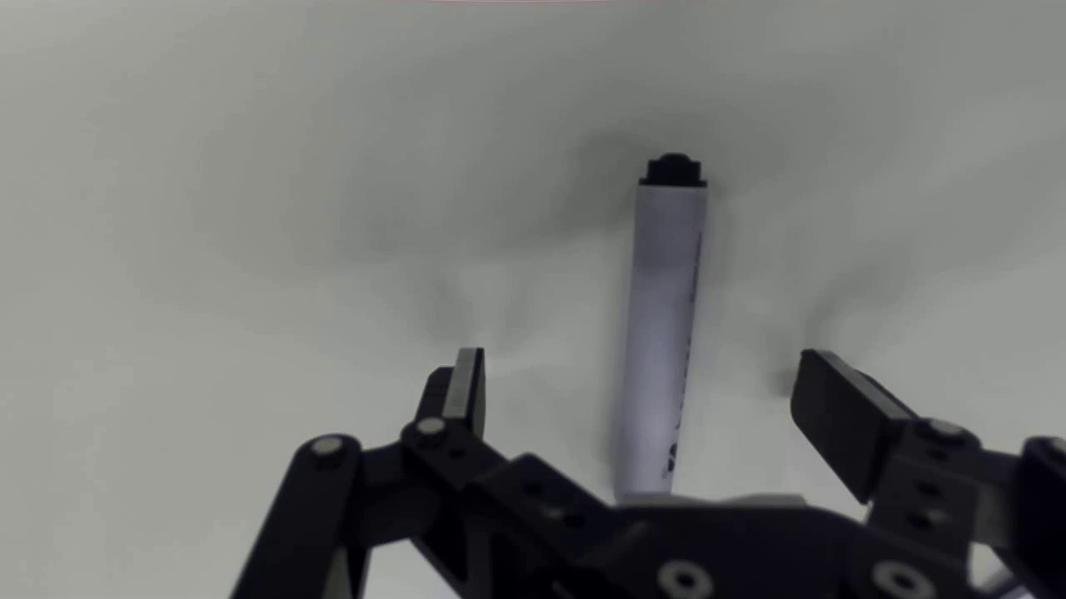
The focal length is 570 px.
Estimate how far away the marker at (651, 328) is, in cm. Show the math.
Real span ≈ 1.7 cm
Edges: (625, 326), (692, 332)
Span in the image = √((692 - 625)² + (332 - 326)²) = 67 px
Depth = focal length · real span / span in the image = 570 · 1.7 / 67 = 14.5 cm
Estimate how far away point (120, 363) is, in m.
0.177
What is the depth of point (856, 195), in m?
0.149
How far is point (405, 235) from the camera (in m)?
0.162
